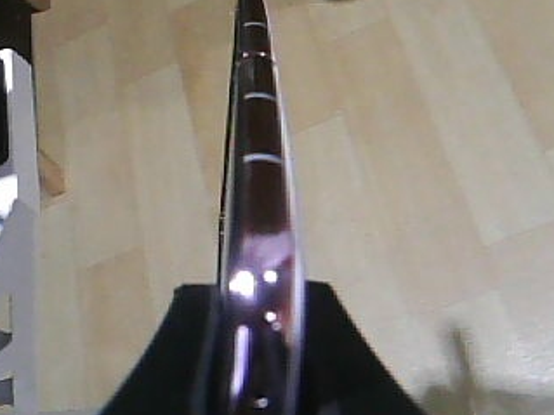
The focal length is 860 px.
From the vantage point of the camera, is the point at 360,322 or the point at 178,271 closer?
the point at 360,322

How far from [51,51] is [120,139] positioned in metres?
0.298

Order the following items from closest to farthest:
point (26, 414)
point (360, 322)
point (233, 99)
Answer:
point (233, 99) < point (26, 414) < point (360, 322)

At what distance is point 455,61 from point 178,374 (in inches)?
51.12

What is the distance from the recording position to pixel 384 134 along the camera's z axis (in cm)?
133.0

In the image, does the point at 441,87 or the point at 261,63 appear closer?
the point at 261,63

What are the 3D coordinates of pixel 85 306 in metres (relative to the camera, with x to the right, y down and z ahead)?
(-0.307, 0.159, 1.403)

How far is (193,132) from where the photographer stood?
4.809 ft

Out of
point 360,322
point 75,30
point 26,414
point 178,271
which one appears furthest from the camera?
point 75,30

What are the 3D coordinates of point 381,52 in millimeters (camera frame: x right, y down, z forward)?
(170, -252, 1391)

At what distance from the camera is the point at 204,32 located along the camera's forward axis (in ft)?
5.072

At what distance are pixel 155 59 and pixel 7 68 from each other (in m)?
1.003

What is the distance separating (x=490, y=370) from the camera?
1141 mm

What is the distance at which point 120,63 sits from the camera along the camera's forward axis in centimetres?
159.0

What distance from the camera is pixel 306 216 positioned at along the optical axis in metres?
1.320

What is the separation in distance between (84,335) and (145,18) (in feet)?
2.006

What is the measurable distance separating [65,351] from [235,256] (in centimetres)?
133.3

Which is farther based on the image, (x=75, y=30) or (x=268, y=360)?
(x=75, y=30)

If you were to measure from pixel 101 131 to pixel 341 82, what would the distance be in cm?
45.0

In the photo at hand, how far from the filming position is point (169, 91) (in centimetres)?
152.2

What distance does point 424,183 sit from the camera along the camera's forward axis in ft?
4.181

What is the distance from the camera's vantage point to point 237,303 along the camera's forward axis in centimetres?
9.5

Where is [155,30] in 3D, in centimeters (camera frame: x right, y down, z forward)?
(-22.7, -33.3, 159.3)
